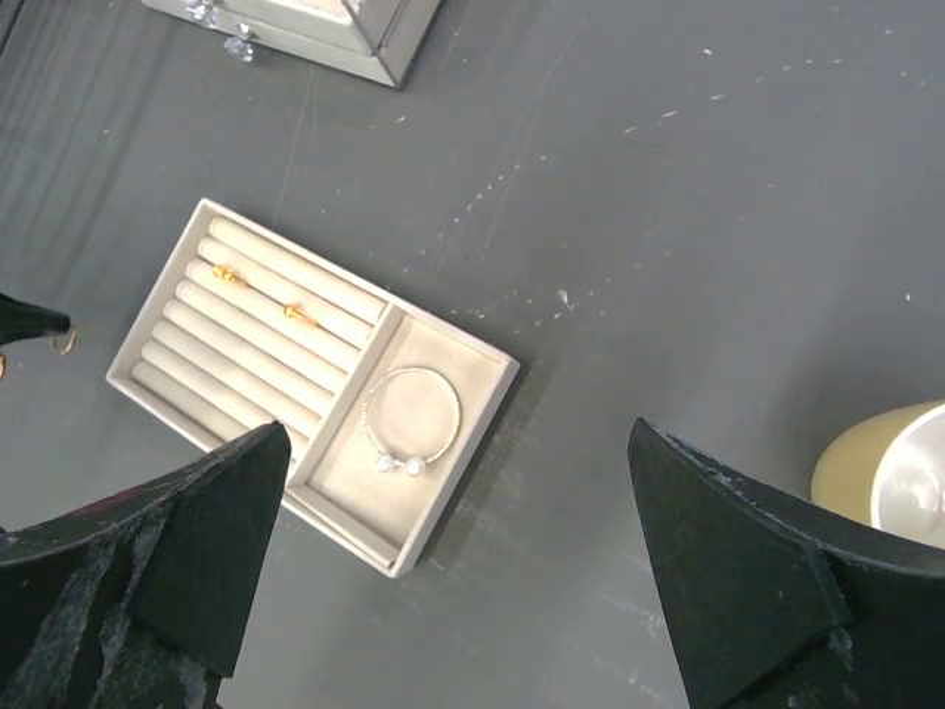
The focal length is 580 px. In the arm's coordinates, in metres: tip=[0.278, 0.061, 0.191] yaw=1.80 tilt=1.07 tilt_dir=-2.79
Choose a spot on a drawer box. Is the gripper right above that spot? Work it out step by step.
Drawer box: pixel (214, 358)
Where the gripper would land: (536, 453)
Error right in the image ~ -0.201 m
Error up in the image ~ 0.060 m
Image right, in the arm's axes = (cos(yaw), sin(yaw)) = (cos(1.80), sin(1.80)) = (-0.227, 0.974)
Image up, in the arm's axes = (-sin(yaw), cos(yaw)) = (-0.974, -0.227)
Move = error right * image right + error up * image up = -0.201 * (-0.227, 0.974) + 0.060 * (-0.974, -0.227) = (-0.013, -0.209) m
Target = tip + move = (0.278, 0.061) + (-0.013, -0.209) = (0.265, -0.148) m
Length of the move = sqrt((-0.013)**2 + (-0.209)**2) = 0.209 m
Lined up (within 0.02 m)? 0.209 >= 0.02, so no
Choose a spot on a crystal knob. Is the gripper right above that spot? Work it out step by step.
Crystal knob: pixel (238, 45)
Where the gripper would land: (536, 453)
Error right in the image ~ -0.190 m
Error up in the image ~ 0.269 m
Image right, in the arm's axes = (cos(yaw), sin(yaw)) = (cos(1.80), sin(1.80)) = (-0.227, 0.974)
Image up, in the arm's axes = (-sin(yaw), cos(yaw)) = (-0.974, -0.227)
Move = error right * image right + error up * image up = -0.190 * (-0.227, 0.974) + 0.269 * (-0.974, -0.227) = (-0.219, -0.246) m
Target = tip + move = (0.278, 0.061) + (-0.219, -0.246) = (0.059, -0.185) m
Length of the move = sqrt((-0.219)**2 + (-0.246)**2) = 0.329 m
Lined up (within 0.02 m)? 0.329 >= 0.02, so no
